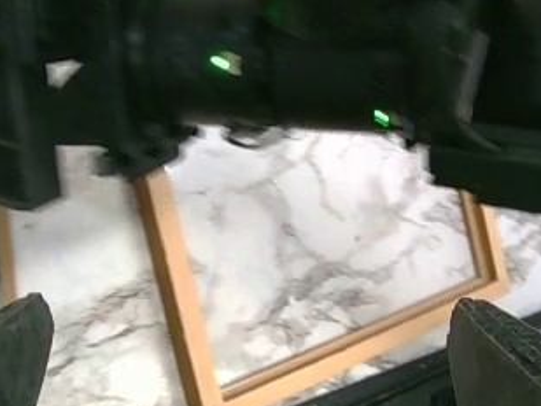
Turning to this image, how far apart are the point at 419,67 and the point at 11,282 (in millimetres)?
261

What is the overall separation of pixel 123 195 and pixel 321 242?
16.2 cm

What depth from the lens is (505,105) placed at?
8.22 inches

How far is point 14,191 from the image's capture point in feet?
0.854

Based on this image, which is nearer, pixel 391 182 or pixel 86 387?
pixel 86 387

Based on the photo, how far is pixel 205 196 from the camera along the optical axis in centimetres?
46.1

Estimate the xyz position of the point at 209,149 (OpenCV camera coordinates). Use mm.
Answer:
(-41, -36, 467)

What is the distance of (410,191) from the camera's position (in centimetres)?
58.5

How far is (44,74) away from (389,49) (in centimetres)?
12.3

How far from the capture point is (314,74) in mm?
238

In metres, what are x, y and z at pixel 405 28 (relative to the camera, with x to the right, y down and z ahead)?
(0.041, -0.053, 0.211)

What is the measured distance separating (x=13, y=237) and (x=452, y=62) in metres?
0.268

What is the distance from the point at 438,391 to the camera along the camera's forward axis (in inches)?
22.61

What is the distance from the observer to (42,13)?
23.6 cm

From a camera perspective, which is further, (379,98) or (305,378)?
(305,378)

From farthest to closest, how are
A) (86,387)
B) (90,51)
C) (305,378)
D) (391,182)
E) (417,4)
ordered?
1. (391,182)
2. (305,378)
3. (86,387)
4. (90,51)
5. (417,4)

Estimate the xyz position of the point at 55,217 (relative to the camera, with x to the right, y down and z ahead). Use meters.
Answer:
(-0.124, 0.009, 0.397)

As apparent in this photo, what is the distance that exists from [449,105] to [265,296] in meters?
0.287

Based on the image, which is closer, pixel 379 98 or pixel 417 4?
pixel 417 4

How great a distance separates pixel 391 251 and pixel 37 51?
380 millimetres

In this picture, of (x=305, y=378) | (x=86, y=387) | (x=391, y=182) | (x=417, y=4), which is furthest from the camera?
(x=391, y=182)

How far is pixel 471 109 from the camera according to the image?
0.218 meters

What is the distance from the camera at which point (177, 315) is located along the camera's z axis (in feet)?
1.371
